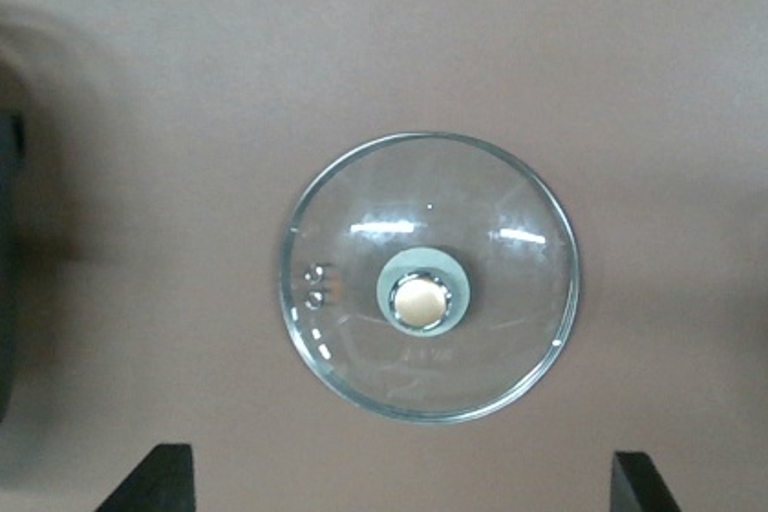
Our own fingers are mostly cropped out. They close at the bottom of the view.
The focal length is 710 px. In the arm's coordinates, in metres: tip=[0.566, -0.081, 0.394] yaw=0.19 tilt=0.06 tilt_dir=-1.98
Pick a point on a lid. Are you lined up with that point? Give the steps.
Lid: at (432, 267)
Going straight down, the gripper lands at: (453, 229)
Offset right in the picture ≈ -0.015 m
Offset up in the picture ≈ -0.023 m
Picture right, in the arm's axes = (cos(yaw), sin(yaw)) = (cos(0.19), sin(0.19)) = (0.982, 0.189)
Picture up, in the arm's axes = (-sin(yaw), cos(yaw)) = (-0.189, 0.982)
Move = offset right * picture right + offset up * picture up = -0.015 * (0.982, 0.189) + (-0.023) * (-0.189, 0.982) = (-0.010, -0.025) m
New position = tip + move = (0.566, -0.081) + (-0.010, -0.025) = (0.556, -0.106) m
Length of the move = sqrt((-0.010)^2 + (-0.025)^2) = 0.027 m
Lined up (within 0.02 m)? 0.027 >= 0.02, so no
